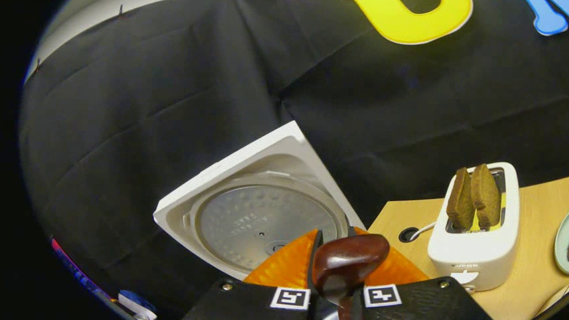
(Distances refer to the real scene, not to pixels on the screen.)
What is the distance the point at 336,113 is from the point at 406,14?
388 millimetres

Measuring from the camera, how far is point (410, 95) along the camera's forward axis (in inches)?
17.29

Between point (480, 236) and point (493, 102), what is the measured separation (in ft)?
1.162

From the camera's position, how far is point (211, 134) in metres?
0.833

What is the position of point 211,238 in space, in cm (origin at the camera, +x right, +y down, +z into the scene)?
(-10.1, 11.5, 25.2)

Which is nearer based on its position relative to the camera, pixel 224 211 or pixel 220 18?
pixel 224 211

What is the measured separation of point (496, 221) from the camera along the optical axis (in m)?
0.151

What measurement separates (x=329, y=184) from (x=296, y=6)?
0.660 m

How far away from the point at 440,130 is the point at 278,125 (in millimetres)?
513

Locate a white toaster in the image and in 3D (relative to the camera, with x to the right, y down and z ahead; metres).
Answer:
[477,238], at (0.223, 0.122, 0.162)

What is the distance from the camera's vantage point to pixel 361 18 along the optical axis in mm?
419

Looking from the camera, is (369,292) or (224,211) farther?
(224,211)

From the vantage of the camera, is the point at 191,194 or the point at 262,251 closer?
the point at 191,194

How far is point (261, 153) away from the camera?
0.616 ft

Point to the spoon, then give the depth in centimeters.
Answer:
(346,260), 6.9 centimeters

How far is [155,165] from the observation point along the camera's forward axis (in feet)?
2.503

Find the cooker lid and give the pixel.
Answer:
(249, 210)

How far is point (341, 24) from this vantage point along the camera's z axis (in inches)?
18.37

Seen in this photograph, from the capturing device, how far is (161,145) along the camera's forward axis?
2.502 ft

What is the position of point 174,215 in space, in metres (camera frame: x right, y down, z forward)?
(-0.134, 0.076, 0.222)
